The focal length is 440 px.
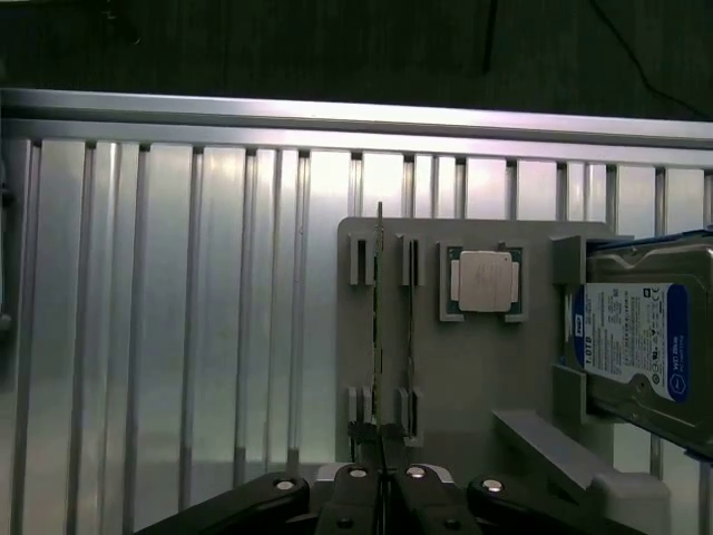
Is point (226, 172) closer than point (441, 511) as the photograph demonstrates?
No

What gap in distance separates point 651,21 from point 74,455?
5.406ft

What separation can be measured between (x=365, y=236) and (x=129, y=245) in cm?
17.6

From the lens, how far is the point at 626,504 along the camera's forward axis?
18.7 centimetres

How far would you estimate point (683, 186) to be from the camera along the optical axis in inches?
13.51

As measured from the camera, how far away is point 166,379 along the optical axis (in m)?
0.320

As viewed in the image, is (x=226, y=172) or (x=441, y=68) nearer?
(x=226, y=172)

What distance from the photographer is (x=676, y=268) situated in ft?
0.711

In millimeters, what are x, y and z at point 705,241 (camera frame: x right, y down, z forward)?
(163, -15, 202)

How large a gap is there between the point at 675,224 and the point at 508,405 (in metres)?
0.195

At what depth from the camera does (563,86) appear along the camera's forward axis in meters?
1.217

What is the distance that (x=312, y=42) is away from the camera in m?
1.176

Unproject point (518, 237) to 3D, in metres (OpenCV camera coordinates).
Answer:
(0.122, -0.026, 0.329)

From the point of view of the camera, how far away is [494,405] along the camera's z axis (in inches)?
12.74

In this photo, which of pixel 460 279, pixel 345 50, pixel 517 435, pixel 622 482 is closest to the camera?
pixel 622 482

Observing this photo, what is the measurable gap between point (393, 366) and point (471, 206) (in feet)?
0.438

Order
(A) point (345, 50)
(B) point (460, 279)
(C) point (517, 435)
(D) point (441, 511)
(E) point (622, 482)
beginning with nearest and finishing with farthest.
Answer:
(D) point (441, 511) < (E) point (622, 482) < (C) point (517, 435) < (B) point (460, 279) < (A) point (345, 50)

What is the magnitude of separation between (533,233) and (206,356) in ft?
0.854

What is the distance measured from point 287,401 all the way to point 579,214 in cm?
26.5

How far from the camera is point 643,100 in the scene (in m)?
1.231

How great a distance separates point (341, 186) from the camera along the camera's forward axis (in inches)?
13.04

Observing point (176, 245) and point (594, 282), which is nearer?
point (594, 282)

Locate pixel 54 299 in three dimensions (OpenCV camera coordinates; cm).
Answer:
(-22.1, 2.0, 31.8)
